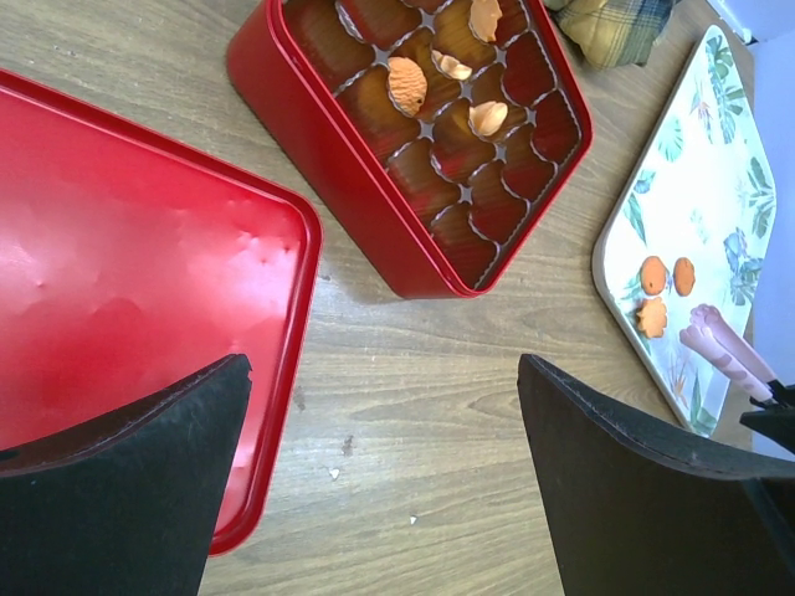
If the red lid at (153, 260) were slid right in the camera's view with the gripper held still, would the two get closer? Yes
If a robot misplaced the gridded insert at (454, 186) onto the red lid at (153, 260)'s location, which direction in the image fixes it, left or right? Right
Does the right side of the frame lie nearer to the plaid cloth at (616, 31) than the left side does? Yes
